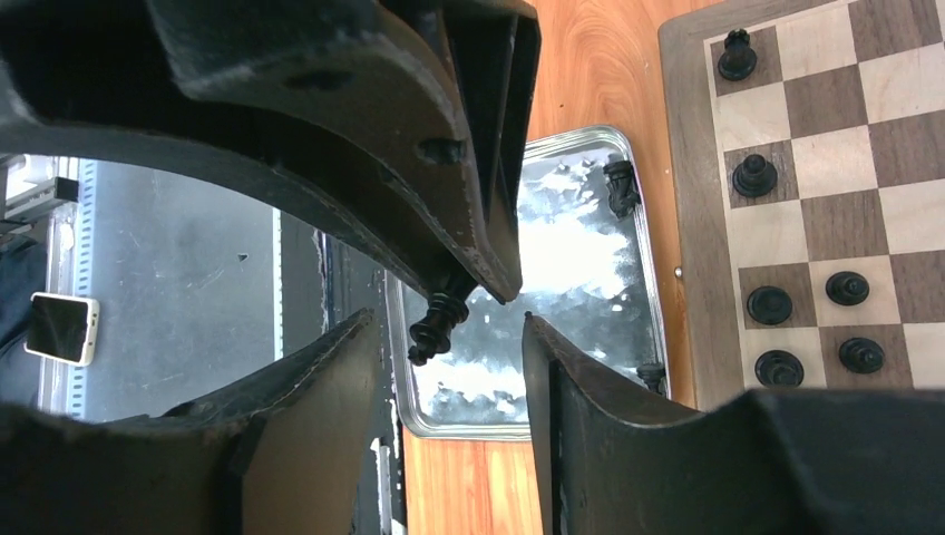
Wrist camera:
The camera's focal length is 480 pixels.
**Question:** Would moving the gripper 2 inches in its pointing direction leave it still before the board at <835, 110>? Answer in JSON.
**Answer:** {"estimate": true}

**Question:** Would moving the gripper 2 inches in its pointing direction leave it still before the silver tray at <588, 275>? Answer in JSON.
**Answer:** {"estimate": true}

**Question:** Is the board at <835, 110> to your left, gripper-wise? Answer in JSON.
**Answer:** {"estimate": false}

**Question:** What lateral offset do the fingertips have to make up to be aligned with the silver tray at <588, 275> in inches? Answer in JSON. Use signs: + is left.
**Answer:** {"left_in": -3.2}

